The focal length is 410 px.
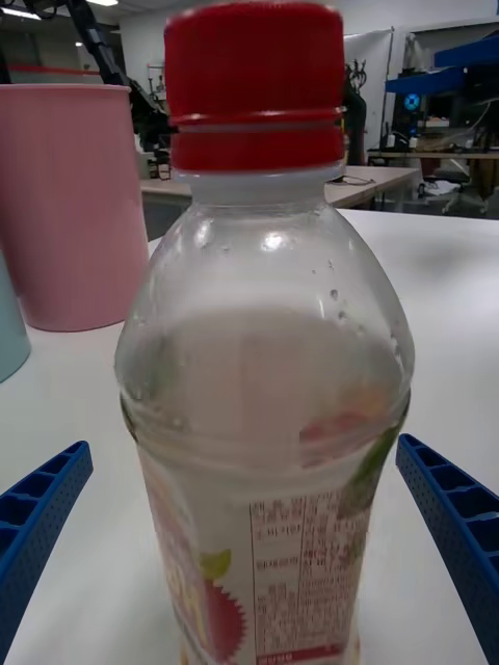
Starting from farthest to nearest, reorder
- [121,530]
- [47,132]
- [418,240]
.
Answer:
1. [418,240]
2. [47,132]
3. [121,530]

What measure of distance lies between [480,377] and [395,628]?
0.719 ft

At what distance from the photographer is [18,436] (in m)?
0.29

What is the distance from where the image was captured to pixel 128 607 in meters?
0.18

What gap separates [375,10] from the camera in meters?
5.52

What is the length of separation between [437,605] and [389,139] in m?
3.69

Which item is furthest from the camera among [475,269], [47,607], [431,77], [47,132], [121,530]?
[475,269]

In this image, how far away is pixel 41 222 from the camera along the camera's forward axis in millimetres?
368

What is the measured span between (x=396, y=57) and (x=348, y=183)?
4.65m

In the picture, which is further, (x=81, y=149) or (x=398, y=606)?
(x=81, y=149)

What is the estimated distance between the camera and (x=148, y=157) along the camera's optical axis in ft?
7.12

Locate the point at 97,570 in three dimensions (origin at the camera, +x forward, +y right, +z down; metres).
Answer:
(0.195, -0.072, 0.114)

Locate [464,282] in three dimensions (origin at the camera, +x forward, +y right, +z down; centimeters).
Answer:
(49.8, 26.6, -6.5)

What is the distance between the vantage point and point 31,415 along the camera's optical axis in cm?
30.8

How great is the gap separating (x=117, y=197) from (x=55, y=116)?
0.08 meters

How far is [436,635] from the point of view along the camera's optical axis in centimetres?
16.4

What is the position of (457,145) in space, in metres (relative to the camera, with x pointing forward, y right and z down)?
(3.277, 1.703, -1.531)

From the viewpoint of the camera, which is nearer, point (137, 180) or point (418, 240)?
point (137, 180)

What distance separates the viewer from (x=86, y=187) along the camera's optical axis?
0.37 metres

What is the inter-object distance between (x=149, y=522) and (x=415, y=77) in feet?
1.79

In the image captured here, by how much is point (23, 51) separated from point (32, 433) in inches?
317.07

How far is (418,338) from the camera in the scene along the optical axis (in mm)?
388

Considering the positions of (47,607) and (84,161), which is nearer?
(47,607)
